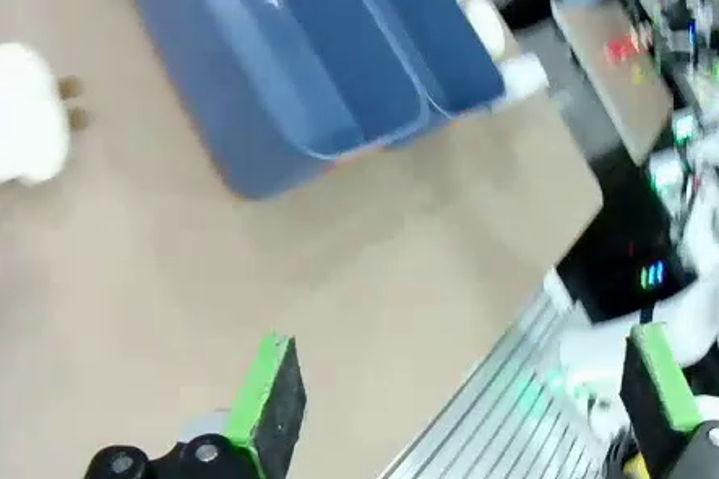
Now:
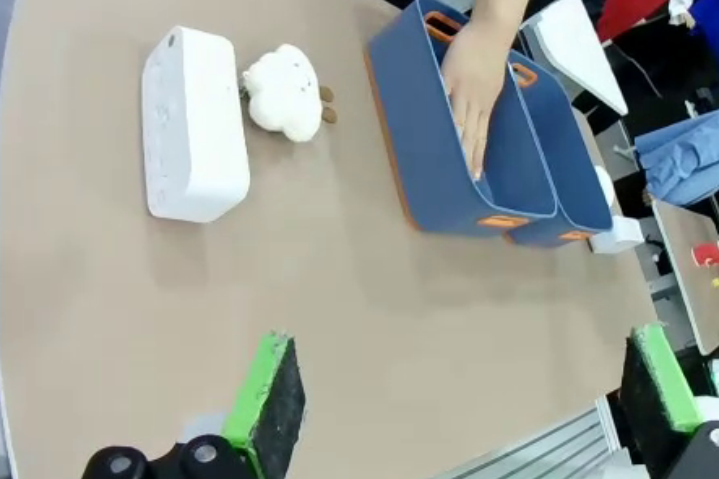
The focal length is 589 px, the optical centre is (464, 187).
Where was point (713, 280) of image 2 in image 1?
[633, 75]
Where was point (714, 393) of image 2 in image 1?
[658, 201]
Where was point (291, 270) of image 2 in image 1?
[93, 350]
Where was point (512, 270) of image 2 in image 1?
[391, 186]
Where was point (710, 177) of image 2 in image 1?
out of view
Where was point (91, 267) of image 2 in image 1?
out of view
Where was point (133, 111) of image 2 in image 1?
out of view
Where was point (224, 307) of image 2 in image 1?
[32, 444]
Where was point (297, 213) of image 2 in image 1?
[78, 267]
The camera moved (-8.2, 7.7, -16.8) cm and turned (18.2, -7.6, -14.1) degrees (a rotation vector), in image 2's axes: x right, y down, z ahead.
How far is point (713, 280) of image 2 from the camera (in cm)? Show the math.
In image 1: (633, 75)
Lens distortion: too large to triangulate
Depth by eye ≈ 245.6 cm
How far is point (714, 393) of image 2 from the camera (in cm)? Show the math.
In image 1: (658, 201)
Lens distortion: too large to triangulate
Depth by eye ≈ 190.4 cm
